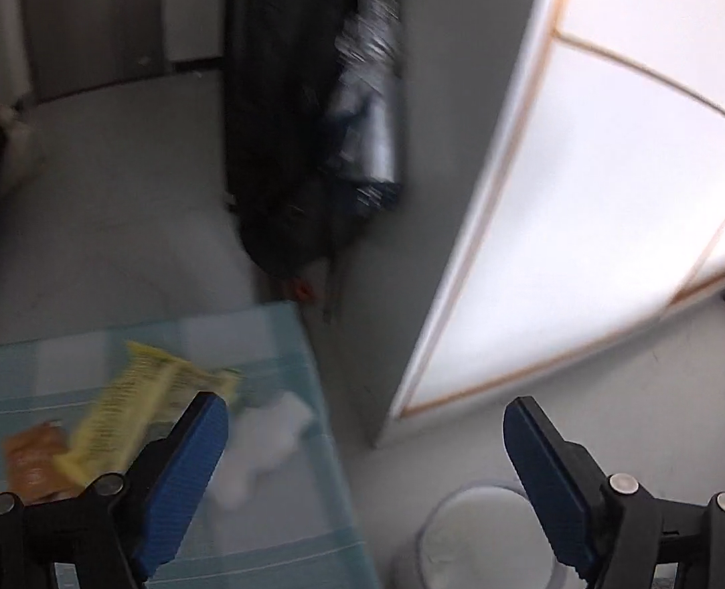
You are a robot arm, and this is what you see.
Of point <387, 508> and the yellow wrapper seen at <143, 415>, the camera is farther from point <387, 508>.
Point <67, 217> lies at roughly forty-one inches from the camera.
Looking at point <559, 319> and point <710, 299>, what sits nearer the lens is point <559, 319>.
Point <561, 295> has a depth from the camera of twenty-two inches.
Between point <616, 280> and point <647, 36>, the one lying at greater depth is point <616, 280>.
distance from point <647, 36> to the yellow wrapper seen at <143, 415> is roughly twenty-one inches
